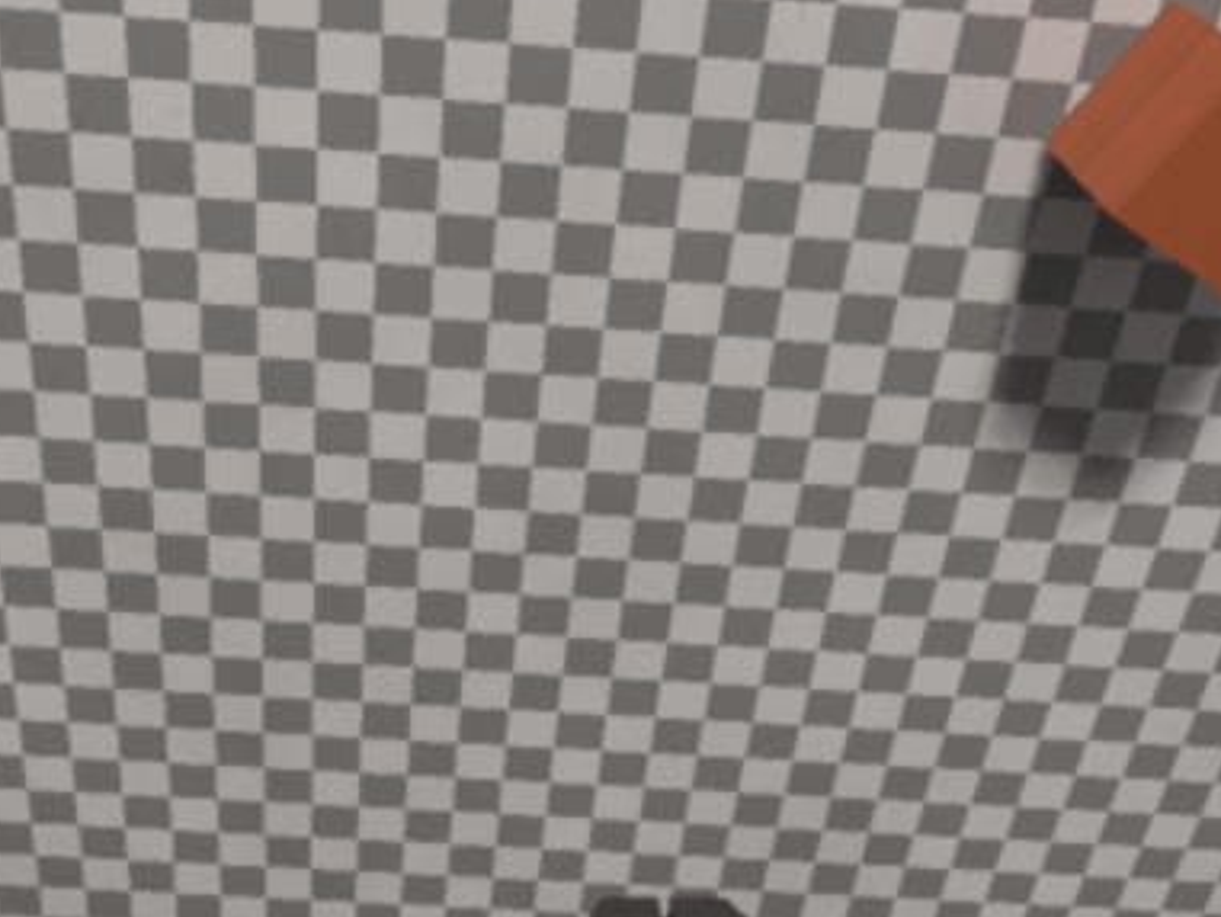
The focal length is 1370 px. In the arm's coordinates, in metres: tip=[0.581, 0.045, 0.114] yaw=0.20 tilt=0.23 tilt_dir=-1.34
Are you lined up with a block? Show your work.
Block: at (1216, 155)
Where the gripper would land: (597, 335)
Offset right in the picture: about 0.080 m
Offset up in the picture: about 0.042 m
Picture right, in the arm's axes = (cos(yaw), sin(yaw)) = (cos(0.20), sin(0.20)) = (0.980, 0.199)
Picture up, in the arm's axes = (-sin(yaw), cos(yaw)) = (-0.199, 0.980)
Move = offset right * picture right + offset up * picture up = 0.080 * (0.980, 0.199) + 0.042 * (-0.199, 0.980) = (0.070, 0.057) m
New position = tip + move = (0.581, 0.045) + (0.070, 0.057) = (0.651, 0.102) m
Length of the move = sqrt(0.070^2 + 0.057^2) = 0.090 m
Lined up (within 0.02 m)? 0.090 >= 0.02, so no
